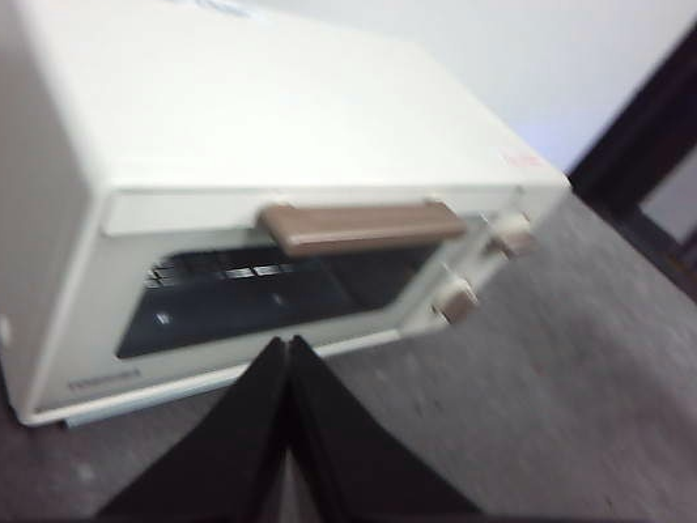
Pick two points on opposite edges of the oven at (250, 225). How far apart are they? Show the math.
True size ≈ 28.1 cm
Edge pixels: (214, 387), (297, 17)
Size in the image = √((297 − 214)² + (387 − 17)²) = 379 px
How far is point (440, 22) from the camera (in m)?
0.920
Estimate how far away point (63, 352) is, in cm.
29.7
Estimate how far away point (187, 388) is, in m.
0.384
